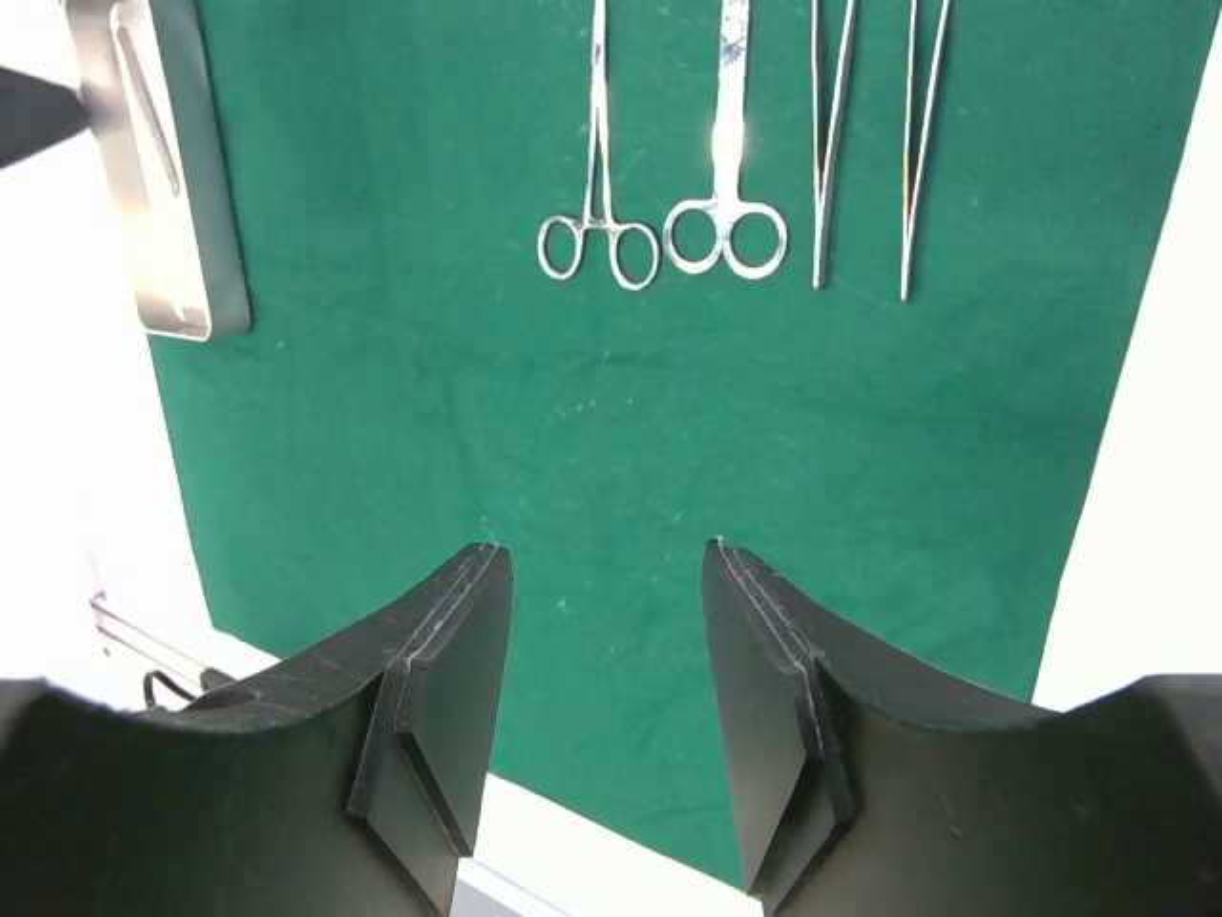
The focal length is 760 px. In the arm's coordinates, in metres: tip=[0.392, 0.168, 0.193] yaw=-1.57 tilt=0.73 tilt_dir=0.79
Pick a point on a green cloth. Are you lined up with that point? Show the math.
Green cloth: at (422, 400)
Where the gripper would land if lowered vertically: (846, 359)
Offset right in the picture ≈ -0.230 m
Offset up in the picture ≈ -0.056 m
Picture right, in the arm's axes = (cos(yaw), sin(yaw)) = (cos(-1.57), sin(-1.57)) = (0.001, -1.000)
Picture up, in the arm's axes = (-sin(yaw), cos(yaw)) = (1.000, 0.001)
Move = offset right * picture right + offset up * picture up = -0.230 * (0.001, -1.000) + (-0.056) * (1.000, 0.001) = (-0.056, 0.230) m
New position = tip + move = (0.392, 0.168) + (-0.056, 0.230) = (0.336, 0.398) m
Length of the move = sqrt((-0.056)^2 + 0.230^2) = 0.237 m
Lined up (within 0.02 m)? 0.237 >= 0.02, so no
